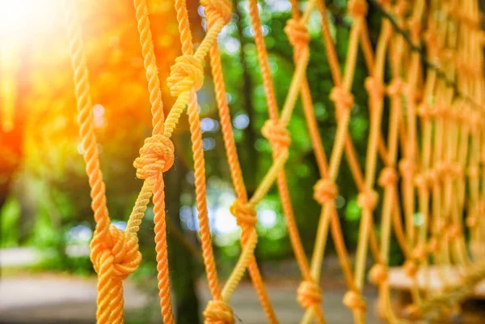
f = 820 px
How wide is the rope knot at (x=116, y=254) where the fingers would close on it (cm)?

About 4.8 cm

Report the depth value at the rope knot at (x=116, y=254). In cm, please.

About 78.9 cm

